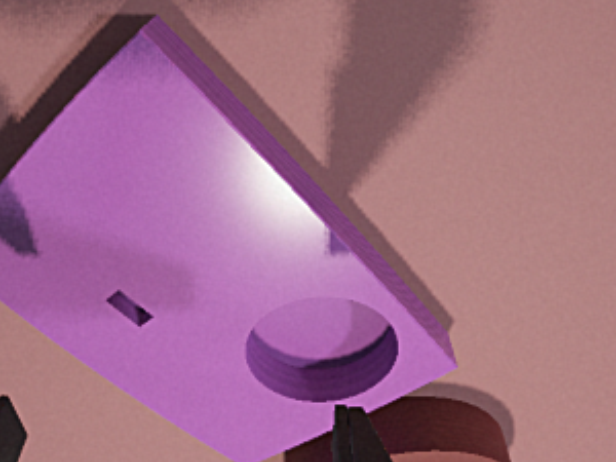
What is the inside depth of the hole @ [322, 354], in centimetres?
Roughly 1.4cm
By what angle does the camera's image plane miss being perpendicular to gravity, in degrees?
Roughly 34°
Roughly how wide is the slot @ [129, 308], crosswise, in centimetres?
Roughly 0.6cm
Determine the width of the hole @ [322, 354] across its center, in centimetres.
Roughly 4.4cm
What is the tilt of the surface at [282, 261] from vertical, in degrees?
Roughly 90°
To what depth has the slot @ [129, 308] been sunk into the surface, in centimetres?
Roughly 0.6cm
